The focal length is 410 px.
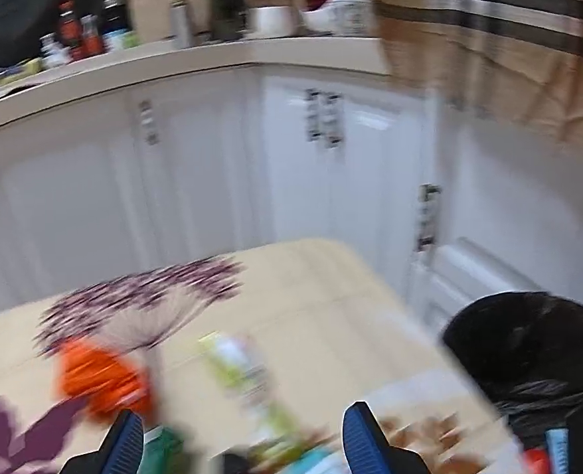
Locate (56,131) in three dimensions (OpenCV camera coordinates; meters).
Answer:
(-0.541, -0.276, 0.835)

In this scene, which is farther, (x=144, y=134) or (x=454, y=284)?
(x=144, y=134)

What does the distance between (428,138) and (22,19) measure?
4.629ft

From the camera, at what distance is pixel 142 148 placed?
3.172 ft

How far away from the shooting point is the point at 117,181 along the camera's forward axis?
965mm

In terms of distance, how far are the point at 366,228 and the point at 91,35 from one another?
1.227 m

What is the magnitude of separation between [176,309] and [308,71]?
0.704 meters

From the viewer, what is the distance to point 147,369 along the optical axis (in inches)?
9.22

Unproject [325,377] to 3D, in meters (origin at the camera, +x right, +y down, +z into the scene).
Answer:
(0.020, 0.080, 0.224)

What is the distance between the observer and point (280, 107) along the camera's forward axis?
100.2cm

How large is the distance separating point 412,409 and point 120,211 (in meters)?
0.966

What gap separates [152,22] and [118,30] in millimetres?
130

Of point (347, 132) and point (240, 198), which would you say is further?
point (240, 198)

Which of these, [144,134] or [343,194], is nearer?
[343,194]

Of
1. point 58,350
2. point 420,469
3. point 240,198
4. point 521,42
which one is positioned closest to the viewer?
point 420,469

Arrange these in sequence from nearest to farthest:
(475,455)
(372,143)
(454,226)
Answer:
(475,455) < (454,226) < (372,143)

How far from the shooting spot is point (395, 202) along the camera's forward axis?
0.725 meters

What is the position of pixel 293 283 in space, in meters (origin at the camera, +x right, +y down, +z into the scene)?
(0.001, 0.035, 0.308)

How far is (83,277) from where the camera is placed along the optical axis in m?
1.015

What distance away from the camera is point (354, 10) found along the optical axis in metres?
0.827

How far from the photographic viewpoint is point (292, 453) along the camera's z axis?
174mm

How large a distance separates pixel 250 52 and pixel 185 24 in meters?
0.484

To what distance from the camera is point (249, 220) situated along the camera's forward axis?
121.6cm
